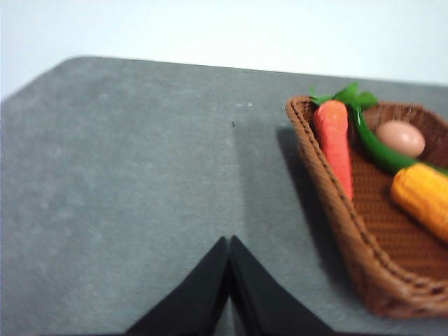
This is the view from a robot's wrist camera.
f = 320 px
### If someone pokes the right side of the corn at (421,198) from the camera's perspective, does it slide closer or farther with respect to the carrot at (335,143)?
Closer.

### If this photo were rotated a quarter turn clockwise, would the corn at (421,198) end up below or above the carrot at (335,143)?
Below.

